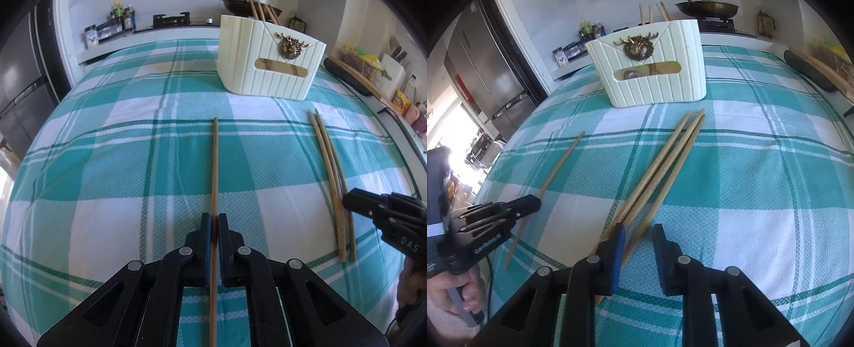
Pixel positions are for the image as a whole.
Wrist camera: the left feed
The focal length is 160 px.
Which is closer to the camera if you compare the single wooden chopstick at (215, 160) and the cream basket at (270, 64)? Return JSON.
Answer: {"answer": "single wooden chopstick"}
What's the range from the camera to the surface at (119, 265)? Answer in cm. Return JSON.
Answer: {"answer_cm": 9.8}
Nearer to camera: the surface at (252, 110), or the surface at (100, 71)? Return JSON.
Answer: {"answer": "surface at (252, 110)"}
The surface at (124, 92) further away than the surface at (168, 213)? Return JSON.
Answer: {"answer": true}
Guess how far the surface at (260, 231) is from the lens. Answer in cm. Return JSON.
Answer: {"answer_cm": 12.3}
